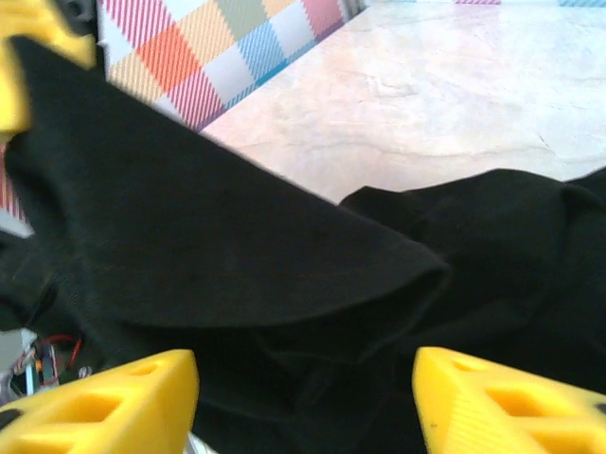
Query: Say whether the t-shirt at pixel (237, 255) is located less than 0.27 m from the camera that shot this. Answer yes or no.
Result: yes
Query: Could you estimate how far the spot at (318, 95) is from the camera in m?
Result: 0.625
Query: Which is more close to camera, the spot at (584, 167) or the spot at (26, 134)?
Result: spot at (26, 134)
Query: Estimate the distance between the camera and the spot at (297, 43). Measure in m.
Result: 0.814
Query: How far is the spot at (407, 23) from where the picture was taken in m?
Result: 0.673
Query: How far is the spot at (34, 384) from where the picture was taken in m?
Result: 0.436
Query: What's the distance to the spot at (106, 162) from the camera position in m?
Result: 0.101
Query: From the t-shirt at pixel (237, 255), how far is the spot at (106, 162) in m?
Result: 0.044
